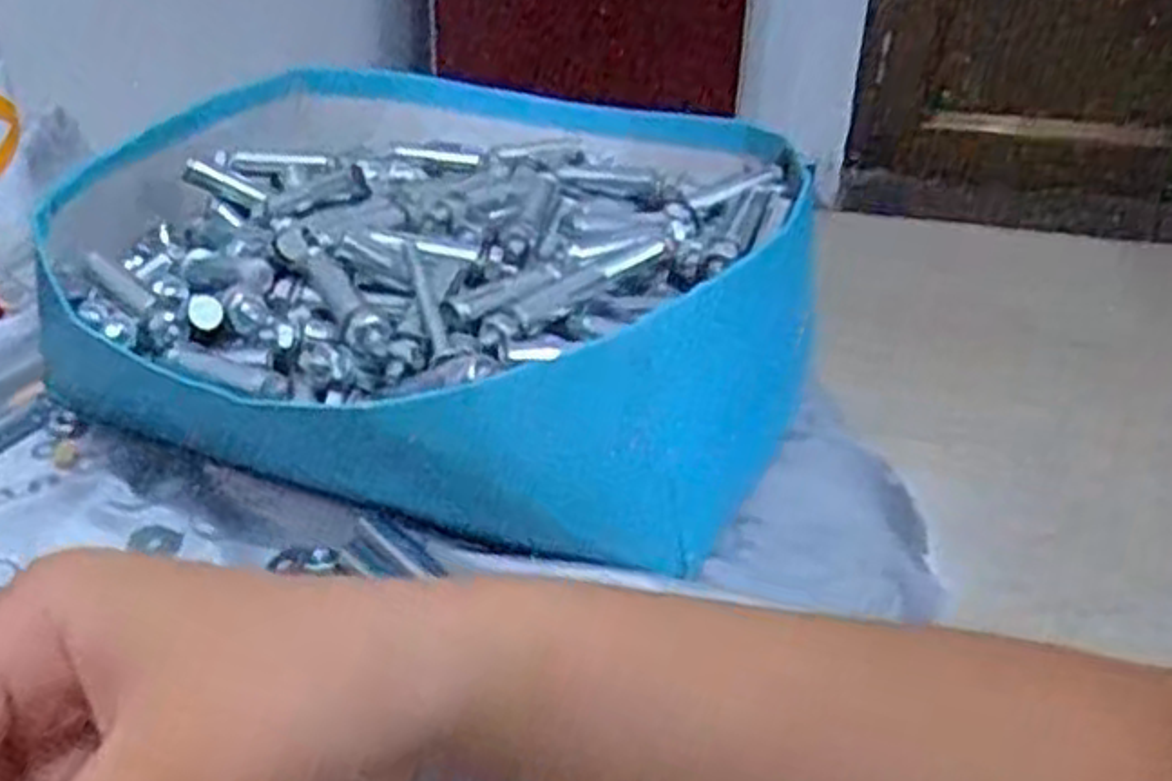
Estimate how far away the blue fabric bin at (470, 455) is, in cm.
48.4
